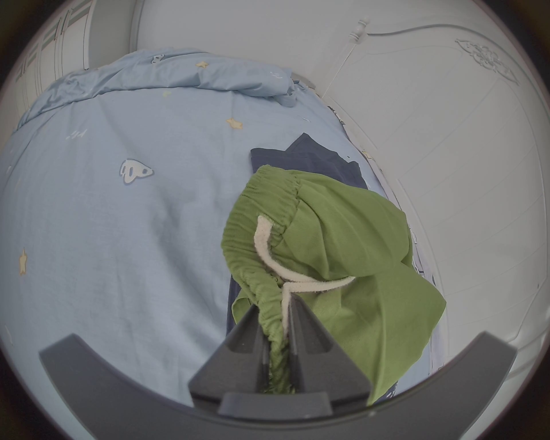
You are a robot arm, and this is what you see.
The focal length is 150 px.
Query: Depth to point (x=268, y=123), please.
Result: It's about 288 mm away.
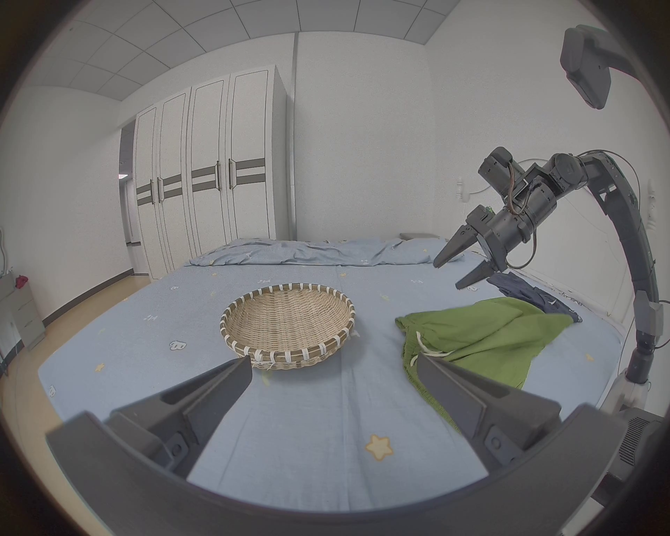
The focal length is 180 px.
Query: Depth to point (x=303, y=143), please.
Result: It's about 1599 mm away.
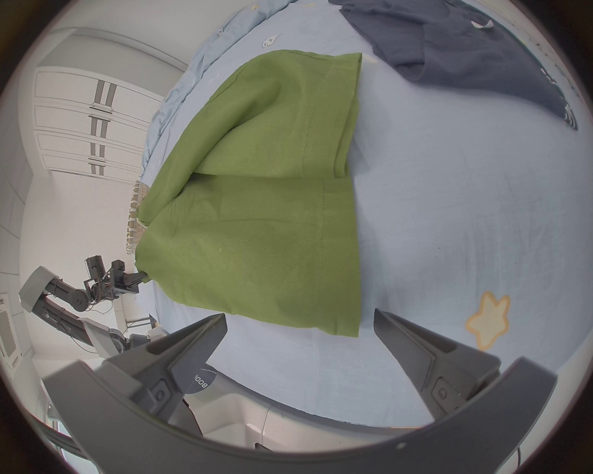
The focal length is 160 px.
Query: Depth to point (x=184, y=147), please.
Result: It's about 159 mm away.
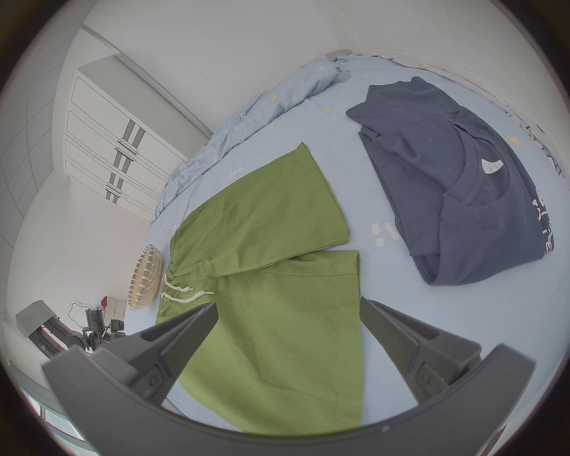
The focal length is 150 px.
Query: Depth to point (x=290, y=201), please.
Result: It's about 262 mm away.
